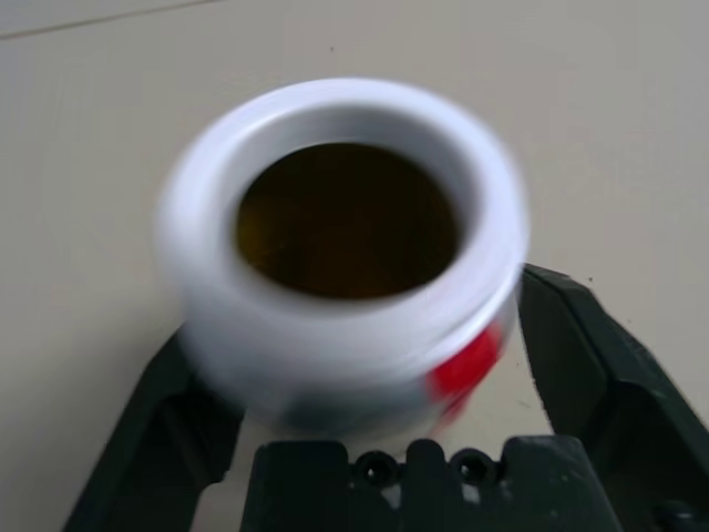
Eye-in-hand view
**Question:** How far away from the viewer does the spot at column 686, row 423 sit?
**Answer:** 7 cm

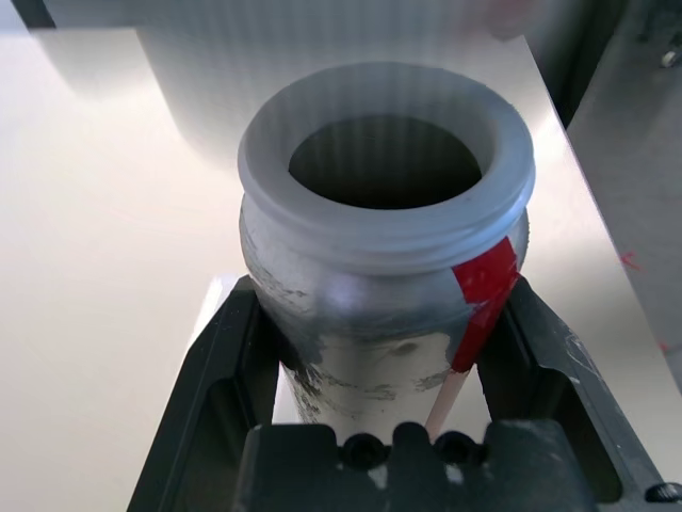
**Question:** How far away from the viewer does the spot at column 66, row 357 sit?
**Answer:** 26 cm

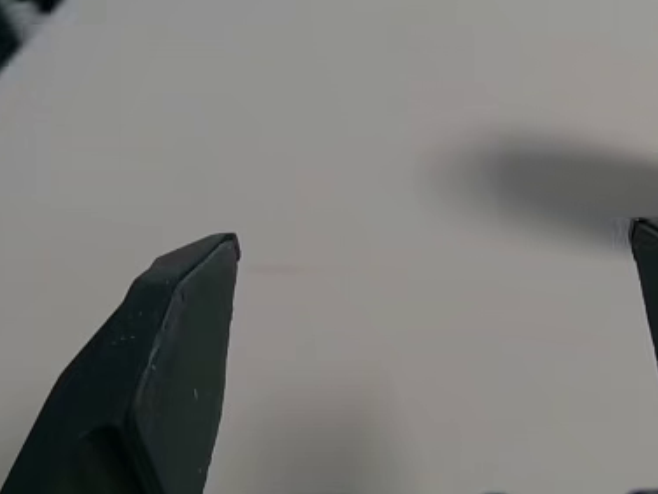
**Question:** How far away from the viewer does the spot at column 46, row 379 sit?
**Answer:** 27 cm

